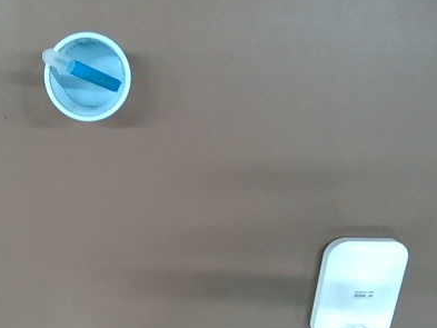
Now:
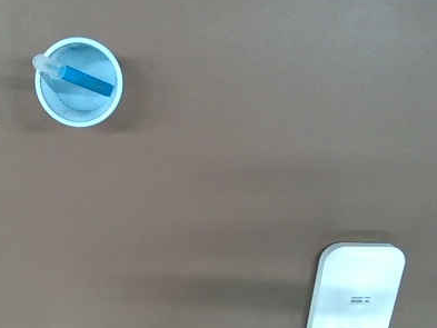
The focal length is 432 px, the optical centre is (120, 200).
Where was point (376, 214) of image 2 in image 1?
[380, 209]
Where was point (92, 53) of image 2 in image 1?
[100, 49]
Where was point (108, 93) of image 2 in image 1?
[115, 89]
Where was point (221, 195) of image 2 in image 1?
[227, 190]
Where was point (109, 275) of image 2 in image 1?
[115, 269]
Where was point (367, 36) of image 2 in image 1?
[372, 32]
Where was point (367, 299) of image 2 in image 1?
[370, 294]
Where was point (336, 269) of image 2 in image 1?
[339, 264]
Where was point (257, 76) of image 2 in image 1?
[263, 71]
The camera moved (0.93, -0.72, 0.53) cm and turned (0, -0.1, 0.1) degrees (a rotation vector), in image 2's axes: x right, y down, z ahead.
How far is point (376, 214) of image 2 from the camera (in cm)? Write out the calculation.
Same point in image 1: (380, 209)
Lens distortion: small
With the camera's turn undone = (380, 209) rotated by (0, 0.1, -0.1) degrees = (381, 209)
Shift in x = 381 - 376 = 5 px, too small to triangulate
Estimated depth: about 60.3 cm
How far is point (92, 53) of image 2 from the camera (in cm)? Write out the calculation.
Same point in image 1: (100, 49)
Lens distortion: small
With the camera's turn undone = (100, 49) rotated by (0, 0.1, -0.1) degrees = (100, 49)
Shift in x = 100 - 92 = 8 px, too small to triangulate
Estimated depth: about 51.5 cm
